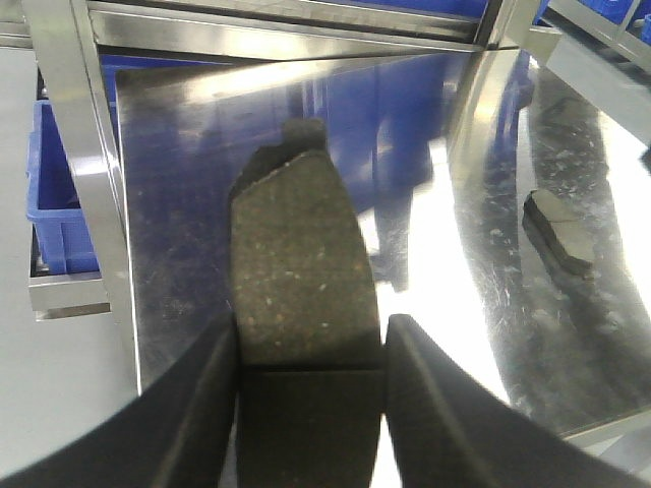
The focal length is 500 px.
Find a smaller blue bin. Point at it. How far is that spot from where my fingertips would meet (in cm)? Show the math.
Where the fingertips would meet: at (313, 348), depth ≈ 12.0 cm
Smaller blue bin: at (55, 214), depth ≈ 88.0 cm
Ahead = object depth − fingertip depth = 88.0 − 12.0 = 76.0 cm
Right of the fingertips ≈ -44.5 cm
Down from the fingertips ≈ -4.5 cm
Total distance = √(ahead² + right² + down²) = √(76.0² + (-44.5)² + (-4.5)²) = 88.2 cm
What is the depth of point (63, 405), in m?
1.05
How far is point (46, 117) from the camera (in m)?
1.02
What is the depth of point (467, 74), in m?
0.72
